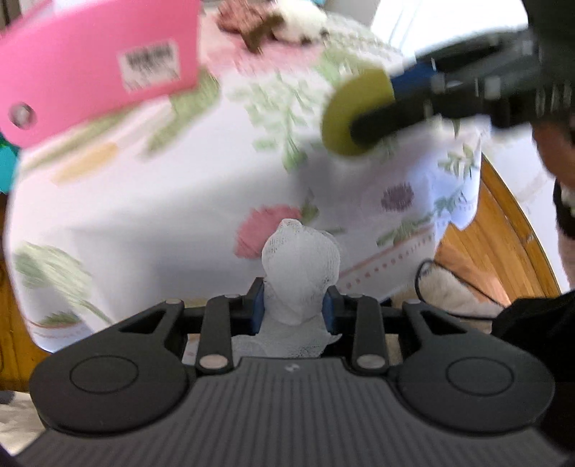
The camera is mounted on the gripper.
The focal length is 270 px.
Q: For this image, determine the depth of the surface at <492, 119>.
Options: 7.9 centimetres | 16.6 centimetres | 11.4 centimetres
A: 7.9 centimetres
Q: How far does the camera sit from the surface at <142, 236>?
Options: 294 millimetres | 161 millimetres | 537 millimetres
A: 161 millimetres
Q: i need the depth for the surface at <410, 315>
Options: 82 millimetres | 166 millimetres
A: 82 millimetres
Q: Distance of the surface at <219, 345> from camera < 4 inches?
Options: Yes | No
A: Yes
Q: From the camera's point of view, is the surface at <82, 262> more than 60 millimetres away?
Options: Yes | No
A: Yes
